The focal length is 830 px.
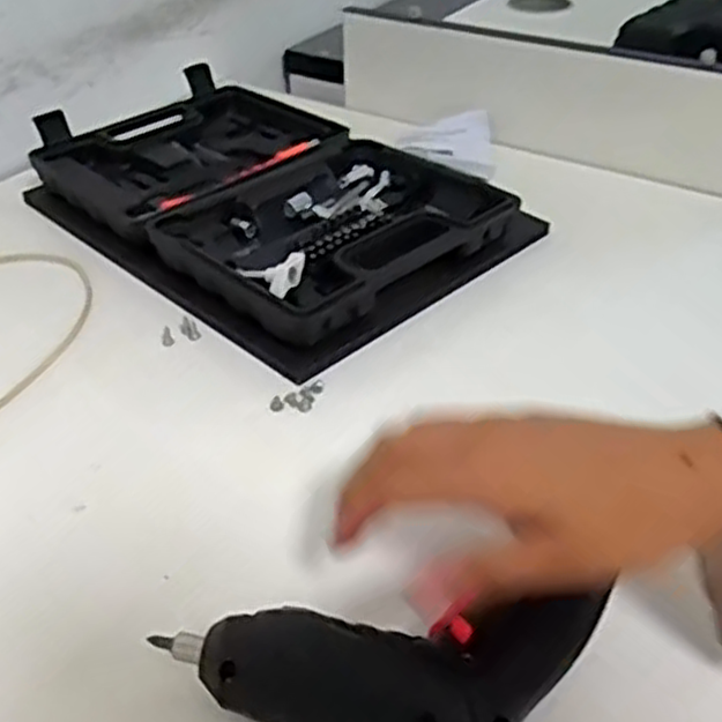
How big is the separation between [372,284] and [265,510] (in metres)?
0.163

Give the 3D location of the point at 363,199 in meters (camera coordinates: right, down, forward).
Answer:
(0.002, -0.121, 0.622)

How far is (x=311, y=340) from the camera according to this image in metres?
0.487

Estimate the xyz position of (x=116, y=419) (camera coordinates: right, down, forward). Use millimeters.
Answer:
(-136, 33, 460)

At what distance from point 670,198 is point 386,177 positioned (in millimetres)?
239

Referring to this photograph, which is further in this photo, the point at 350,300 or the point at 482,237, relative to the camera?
the point at 482,237

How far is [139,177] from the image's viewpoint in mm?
660

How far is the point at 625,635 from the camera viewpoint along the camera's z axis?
347mm

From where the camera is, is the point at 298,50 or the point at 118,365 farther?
the point at 298,50

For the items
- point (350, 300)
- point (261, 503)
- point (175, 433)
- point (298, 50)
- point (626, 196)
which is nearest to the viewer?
point (261, 503)

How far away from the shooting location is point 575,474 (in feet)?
0.993

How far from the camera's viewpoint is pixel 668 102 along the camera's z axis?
65.2cm

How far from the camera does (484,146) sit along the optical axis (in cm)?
74.2

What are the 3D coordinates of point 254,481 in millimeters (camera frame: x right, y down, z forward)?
(-54, 61, 424)

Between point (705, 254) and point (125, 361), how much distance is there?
1.604 feet

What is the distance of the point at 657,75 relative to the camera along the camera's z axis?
2.114 ft

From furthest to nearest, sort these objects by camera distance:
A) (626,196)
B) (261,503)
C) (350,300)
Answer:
(626,196)
(350,300)
(261,503)

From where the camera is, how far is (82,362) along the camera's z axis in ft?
1.634

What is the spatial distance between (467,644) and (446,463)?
66 millimetres

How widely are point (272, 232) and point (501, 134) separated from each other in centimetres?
25.2

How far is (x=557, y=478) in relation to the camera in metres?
0.303

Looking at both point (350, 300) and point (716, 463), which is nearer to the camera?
point (716, 463)

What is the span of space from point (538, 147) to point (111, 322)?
1.313 ft
